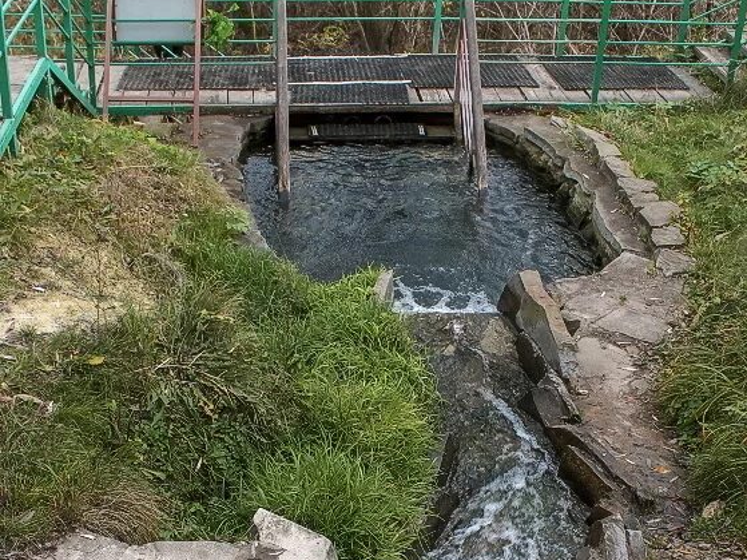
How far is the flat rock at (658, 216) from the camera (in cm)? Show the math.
Edges: (637, 214), (679, 214)
Real span: about 30.7 cm
Span in pixels = 679 - 637 = 42 px
Focal length: about 930 px
Depth = focal length * real span / span in pixels = 930 * 30.7 / 42 = 679.8 cm
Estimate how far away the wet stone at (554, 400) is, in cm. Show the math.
Edges: (546, 374), (575, 424)
Real span: about 32.6 cm
Span in pixels = sqrt((575 - 546)^2 + (424 - 374)^2) = 58 px
Depth = focal length * real span / span in pixels = 930 * 32.6 / 58 = 522.7 cm
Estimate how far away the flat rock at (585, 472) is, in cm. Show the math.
Edges: (562, 448), (608, 499)
Real span: about 35.4 cm
Span in pixels = sqrt((608 - 562)^2 + (499 - 448)^2) = 69 px
Depth = focal length * real span / span in pixels = 930 * 35.4 / 69 = 477.1 cm
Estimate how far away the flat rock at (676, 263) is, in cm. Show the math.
Edges: (654, 261), (694, 261)
Real span: about 27.3 cm
Span in pixels = 694 - 654 = 40 px
Depth = focal length * real span / span in pixels = 930 * 27.3 / 40 = 634.7 cm
